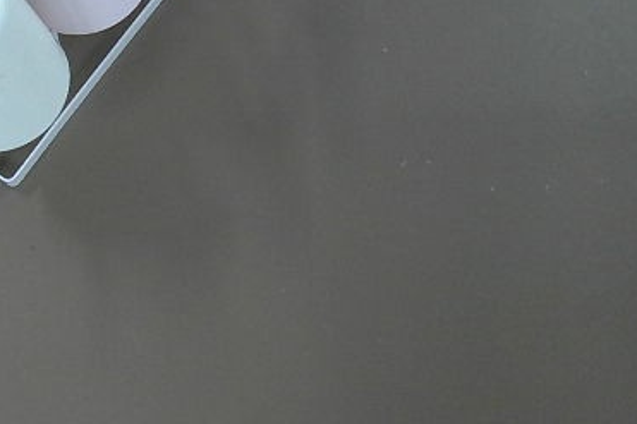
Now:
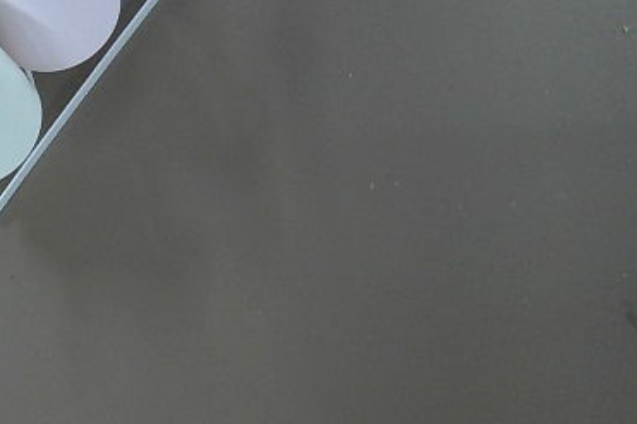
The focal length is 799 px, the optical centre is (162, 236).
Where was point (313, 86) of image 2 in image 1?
[346, 60]
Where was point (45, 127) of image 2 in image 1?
[72, 93]
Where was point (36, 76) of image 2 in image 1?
[64, 38]
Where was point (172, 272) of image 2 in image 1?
[196, 245]
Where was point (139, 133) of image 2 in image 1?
[166, 102]
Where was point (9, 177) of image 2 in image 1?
[33, 143]
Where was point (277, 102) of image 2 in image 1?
[308, 75]
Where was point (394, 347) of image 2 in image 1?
[420, 329]
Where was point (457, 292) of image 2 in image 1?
[487, 275]
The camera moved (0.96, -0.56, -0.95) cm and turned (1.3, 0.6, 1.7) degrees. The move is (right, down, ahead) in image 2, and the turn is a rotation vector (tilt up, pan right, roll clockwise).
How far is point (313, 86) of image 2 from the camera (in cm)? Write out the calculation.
Same point in image 1: (346, 60)
Lens distortion: small
Without the rotation = (346, 60) rotated by (-1.3, -0.6, -1.7) degrees = (331, 74)
Parallax in x = 331 − 313 = 18 px
Pixels from centre = 331 − 162 = 169 px
Depth = (focal length × move right − pixels from centre × move ahead) / parallax = (799 × 0.96 − 169 × (-0.95)) / 18 = (767.04 − (-160.55)) / 18 = 927.59 / 18 = 51.5 cm
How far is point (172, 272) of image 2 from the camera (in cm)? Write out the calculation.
Same point in image 1: (196, 245)
Lens distortion: small
Without the rotation = (196, 245) rotated by (-1.3, -0.6, -1.7) degrees = (188, 262)
Parallax in x = 188 − 172 = 16 px
Pixels from centre = 188 − 162 = 26 px
Depth = (focal length × move right − pixels from centre × move ahead) / parallax = (799 × 0.96 − 26 × (-0.95)) / 16 = (767.04 − (-24.7)) / 16 = 791.74 / 16 = 49.5 cm
